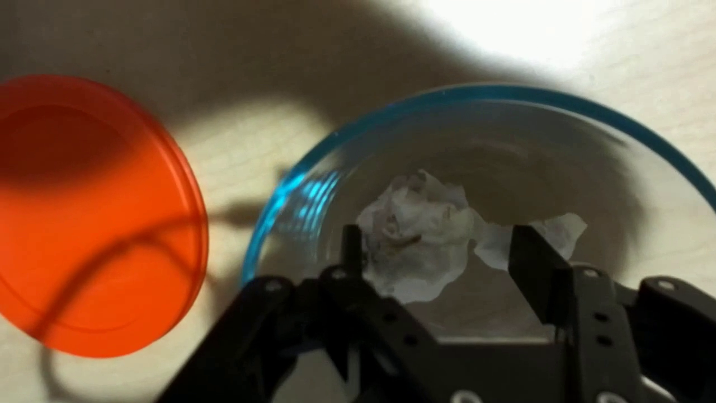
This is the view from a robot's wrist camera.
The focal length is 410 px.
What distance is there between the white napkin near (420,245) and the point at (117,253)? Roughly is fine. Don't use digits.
seventeen centimetres
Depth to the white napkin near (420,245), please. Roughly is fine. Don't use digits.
sixteen centimetres
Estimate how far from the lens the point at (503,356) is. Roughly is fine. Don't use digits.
nine centimetres
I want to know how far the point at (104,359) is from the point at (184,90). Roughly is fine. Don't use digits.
seventeen centimetres
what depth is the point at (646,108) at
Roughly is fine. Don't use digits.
seventeen centimetres
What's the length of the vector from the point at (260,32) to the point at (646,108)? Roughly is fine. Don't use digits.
seventeen centimetres
